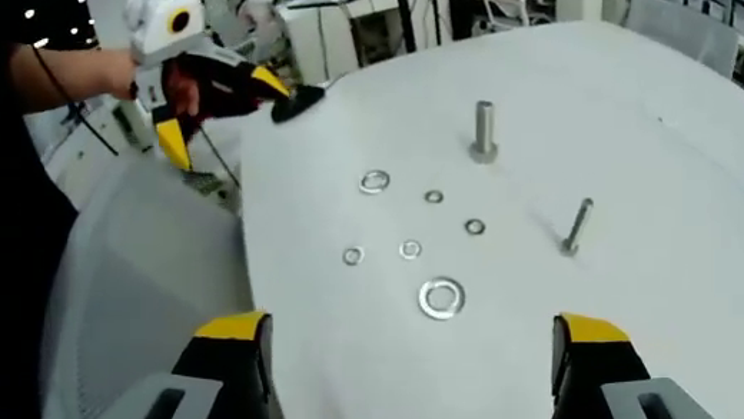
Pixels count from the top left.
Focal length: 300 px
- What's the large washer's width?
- Roughly 3.5 cm.
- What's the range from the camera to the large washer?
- Somewhere near 22.0 cm.
